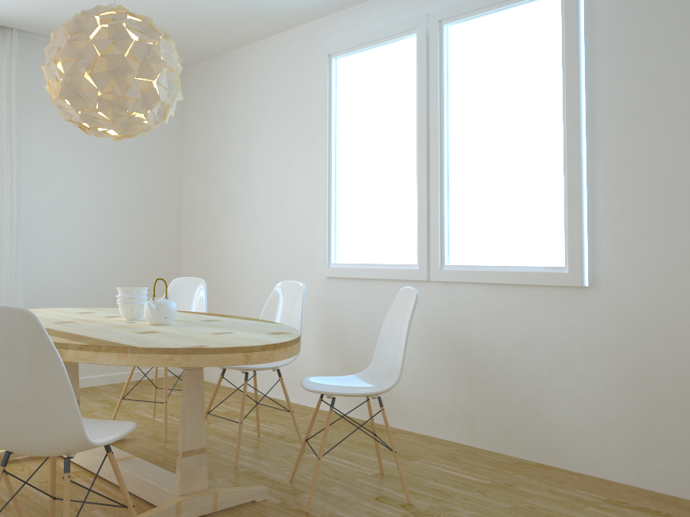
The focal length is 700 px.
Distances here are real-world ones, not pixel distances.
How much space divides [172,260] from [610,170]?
3924 mm

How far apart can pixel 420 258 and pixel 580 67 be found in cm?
138

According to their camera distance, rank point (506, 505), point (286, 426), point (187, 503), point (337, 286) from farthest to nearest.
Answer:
point (337, 286), point (286, 426), point (506, 505), point (187, 503)

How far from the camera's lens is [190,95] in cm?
604

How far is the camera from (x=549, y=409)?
3.56 metres

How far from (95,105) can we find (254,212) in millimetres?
2367

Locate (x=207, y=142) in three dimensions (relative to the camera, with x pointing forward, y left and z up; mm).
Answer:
(5845, 1161, 980)

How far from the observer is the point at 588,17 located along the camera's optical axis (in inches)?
133

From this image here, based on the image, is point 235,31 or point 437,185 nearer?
point 437,185

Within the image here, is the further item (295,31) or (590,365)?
(295,31)

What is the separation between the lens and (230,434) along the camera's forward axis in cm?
414

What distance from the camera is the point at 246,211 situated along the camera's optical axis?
5.43 meters

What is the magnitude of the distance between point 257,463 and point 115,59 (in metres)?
2.06

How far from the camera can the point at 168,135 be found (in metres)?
6.02

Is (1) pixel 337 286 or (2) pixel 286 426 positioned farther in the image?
(1) pixel 337 286

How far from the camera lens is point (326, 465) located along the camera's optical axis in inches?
140

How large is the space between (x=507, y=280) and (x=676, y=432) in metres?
1.04

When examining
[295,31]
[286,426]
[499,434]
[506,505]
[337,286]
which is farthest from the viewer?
[295,31]

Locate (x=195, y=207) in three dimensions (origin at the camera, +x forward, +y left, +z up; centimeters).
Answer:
(597, 128, 43)

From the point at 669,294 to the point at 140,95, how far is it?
251cm

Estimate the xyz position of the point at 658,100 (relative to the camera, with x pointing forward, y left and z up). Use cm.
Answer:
(314, -142, 72)

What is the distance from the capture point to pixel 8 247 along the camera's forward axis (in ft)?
16.6

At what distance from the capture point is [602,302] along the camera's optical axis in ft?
11.0
